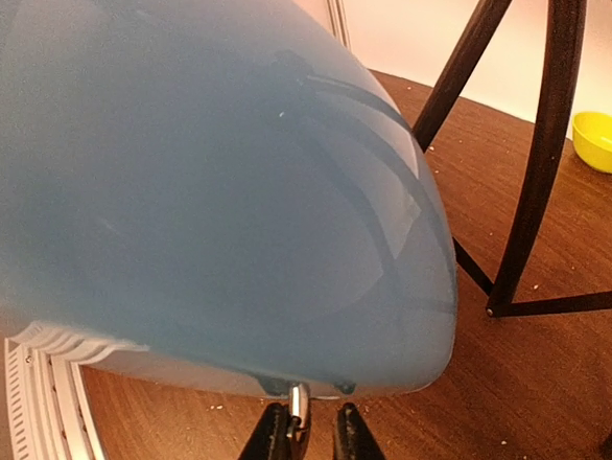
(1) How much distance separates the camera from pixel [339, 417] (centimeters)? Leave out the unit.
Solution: 8.2
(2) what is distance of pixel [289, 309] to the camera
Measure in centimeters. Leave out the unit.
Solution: 6.9
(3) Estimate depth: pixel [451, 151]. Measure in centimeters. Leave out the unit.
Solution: 45.8
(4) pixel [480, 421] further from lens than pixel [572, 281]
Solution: No
